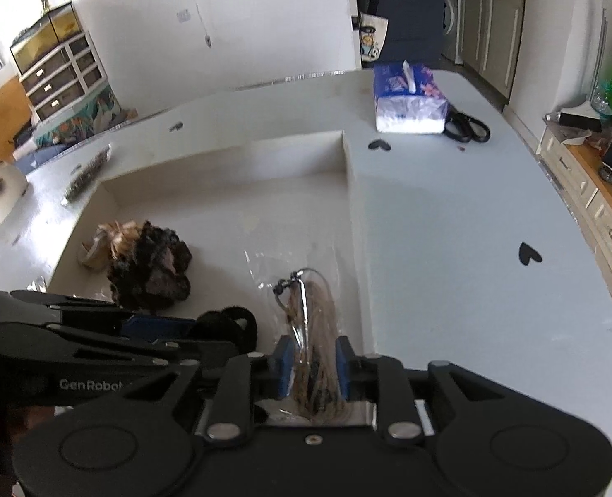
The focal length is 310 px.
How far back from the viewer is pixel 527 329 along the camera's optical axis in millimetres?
195

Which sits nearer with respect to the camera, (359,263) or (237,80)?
(359,263)

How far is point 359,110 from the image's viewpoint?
411mm

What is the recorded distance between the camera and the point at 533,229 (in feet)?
0.812

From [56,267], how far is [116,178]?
0.448ft

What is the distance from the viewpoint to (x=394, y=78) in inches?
13.52

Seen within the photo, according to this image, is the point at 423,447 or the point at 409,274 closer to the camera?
the point at 423,447

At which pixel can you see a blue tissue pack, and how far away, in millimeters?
[409,99], 324 millimeters

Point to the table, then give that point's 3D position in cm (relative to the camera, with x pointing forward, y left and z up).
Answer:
(454, 227), at (26.5, -13.9, 2.1)

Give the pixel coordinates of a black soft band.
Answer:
(226, 320)

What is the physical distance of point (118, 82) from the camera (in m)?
1.144

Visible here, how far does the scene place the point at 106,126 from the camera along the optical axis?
1147 millimetres

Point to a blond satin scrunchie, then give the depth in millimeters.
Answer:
[111, 236], 295 millimeters

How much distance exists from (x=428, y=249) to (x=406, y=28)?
1303mm

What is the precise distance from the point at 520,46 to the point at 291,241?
1979mm

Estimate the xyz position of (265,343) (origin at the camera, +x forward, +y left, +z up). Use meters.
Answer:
(0.228, 0.031, -0.072)

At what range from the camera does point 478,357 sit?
0.630 feet

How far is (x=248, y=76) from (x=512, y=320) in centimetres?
138.4

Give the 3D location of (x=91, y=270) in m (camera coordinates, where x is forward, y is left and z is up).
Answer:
(0.309, 0.262, -0.023)

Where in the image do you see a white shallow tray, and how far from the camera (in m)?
(226, 161), 0.325 m

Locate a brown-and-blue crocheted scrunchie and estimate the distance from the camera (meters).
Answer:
(148, 269), 0.240 meters

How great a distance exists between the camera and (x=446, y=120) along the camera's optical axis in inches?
14.03

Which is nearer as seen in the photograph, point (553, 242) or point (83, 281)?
point (553, 242)
